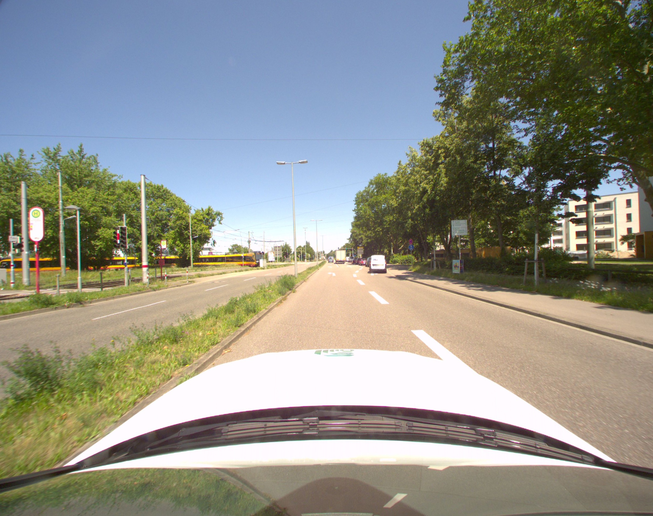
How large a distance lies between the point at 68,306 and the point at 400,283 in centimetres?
1564

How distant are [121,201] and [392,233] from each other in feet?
171

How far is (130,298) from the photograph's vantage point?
39.3ft

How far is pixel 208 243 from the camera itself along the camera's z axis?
178 feet

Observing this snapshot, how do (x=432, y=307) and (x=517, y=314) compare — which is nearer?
(x=517, y=314)

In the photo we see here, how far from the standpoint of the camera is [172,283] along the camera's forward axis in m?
17.8

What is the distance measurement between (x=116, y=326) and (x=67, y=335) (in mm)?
848

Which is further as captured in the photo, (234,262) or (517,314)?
(234,262)

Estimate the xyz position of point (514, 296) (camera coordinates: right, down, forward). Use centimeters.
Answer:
(649, 138, 862)

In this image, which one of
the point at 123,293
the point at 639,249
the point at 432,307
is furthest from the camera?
the point at 639,249

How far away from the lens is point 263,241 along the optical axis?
74.4 metres

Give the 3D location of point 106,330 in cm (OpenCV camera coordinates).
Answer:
(-535, 175, 584)

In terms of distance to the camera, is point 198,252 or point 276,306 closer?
point 276,306

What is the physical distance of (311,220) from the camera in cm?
4663

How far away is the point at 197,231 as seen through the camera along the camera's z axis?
47415mm

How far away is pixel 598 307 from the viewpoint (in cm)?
647

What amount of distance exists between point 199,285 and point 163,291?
2.80m

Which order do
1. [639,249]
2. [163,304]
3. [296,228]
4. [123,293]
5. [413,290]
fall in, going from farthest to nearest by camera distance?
1. [639,249]
2. [296,228]
3. [123,293]
4. [413,290]
5. [163,304]

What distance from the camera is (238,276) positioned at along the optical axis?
27066 mm

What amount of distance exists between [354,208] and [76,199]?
45.2 meters

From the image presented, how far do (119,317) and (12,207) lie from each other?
1809 inches

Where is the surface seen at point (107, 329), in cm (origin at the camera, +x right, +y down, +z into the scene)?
(-541, 175, 591)

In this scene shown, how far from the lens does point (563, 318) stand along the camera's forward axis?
222 inches
